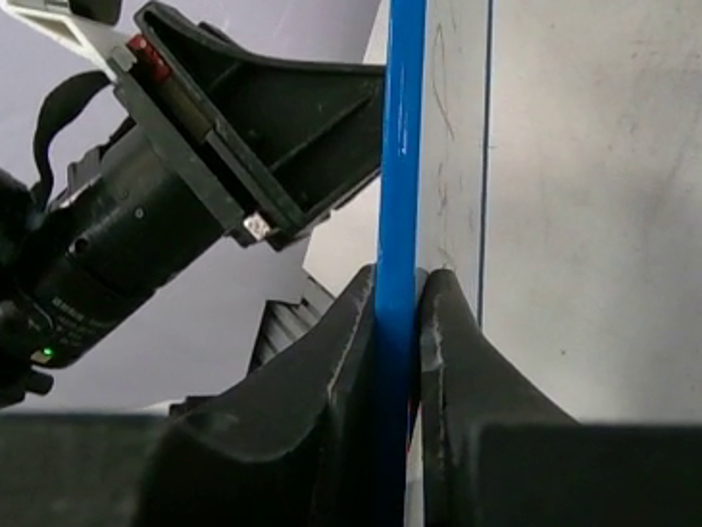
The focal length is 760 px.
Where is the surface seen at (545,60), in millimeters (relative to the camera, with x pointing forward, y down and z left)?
(494, -138, -132)

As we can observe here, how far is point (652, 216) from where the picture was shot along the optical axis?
376 millimetres

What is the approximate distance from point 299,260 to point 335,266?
0.14m

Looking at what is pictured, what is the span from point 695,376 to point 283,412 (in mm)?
305

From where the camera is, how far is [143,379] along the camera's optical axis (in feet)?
2.85

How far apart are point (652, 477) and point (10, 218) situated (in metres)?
0.30

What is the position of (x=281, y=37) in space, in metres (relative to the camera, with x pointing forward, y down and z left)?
(0.820, -0.247, 0.075)

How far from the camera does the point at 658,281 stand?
1.199 ft

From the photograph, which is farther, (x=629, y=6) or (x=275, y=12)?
(x=275, y=12)

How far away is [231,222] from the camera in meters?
0.28

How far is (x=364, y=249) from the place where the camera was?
2.336 ft

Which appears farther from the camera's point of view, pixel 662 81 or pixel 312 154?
pixel 662 81

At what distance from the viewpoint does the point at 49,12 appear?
0.944ft

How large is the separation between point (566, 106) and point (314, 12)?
44.1cm

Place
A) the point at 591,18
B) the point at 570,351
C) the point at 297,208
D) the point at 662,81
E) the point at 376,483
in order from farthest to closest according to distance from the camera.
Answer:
the point at 591,18
the point at 570,351
the point at 662,81
the point at 297,208
the point at 376,483

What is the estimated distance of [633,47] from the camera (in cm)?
41.3

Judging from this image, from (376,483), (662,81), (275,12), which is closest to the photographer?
(376,483)

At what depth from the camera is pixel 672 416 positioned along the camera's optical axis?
0.34 metres

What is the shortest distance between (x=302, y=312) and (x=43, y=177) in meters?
0.55

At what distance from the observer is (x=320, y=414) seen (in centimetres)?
8.0

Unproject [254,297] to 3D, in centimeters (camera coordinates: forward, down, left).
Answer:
(89.2, 3.7, 10.9)

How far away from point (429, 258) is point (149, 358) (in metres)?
0.78

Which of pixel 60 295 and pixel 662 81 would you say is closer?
pixel 60 295
